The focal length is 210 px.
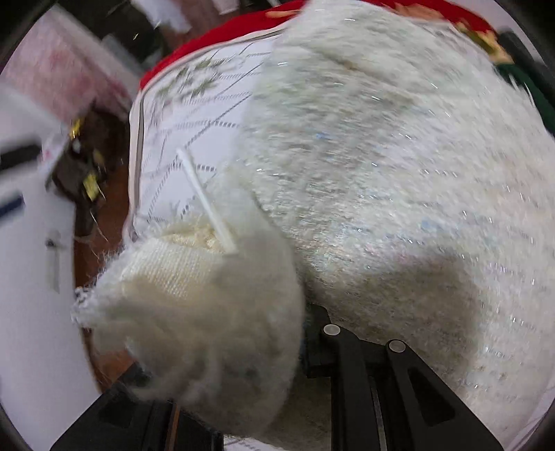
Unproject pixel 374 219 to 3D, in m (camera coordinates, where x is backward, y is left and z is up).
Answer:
(-0.109, -0.055, 0.008)

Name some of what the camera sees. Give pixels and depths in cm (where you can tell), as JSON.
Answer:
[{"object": "thin white plastic strip", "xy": [205, 201]}, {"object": "fluffy cream sweater", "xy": [398, 194], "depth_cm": 10.8}]

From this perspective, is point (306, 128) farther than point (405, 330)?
Yes

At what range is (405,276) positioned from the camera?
3.72 inches

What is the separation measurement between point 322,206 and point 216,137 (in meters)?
0.111

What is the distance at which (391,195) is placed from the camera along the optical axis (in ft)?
0.359

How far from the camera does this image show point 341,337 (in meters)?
0.068

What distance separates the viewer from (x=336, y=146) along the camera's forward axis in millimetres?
125

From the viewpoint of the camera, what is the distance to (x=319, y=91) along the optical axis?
5.67 inches

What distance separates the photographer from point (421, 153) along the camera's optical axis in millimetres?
109

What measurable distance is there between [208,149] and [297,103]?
0.269ft

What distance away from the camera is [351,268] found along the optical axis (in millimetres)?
106

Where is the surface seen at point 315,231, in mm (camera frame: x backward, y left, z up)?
(-118, -22, 2)

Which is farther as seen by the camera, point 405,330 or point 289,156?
point 289,156

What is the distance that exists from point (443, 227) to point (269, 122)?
0.462ft

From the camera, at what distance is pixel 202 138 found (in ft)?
0.562

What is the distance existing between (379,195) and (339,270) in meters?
0.049
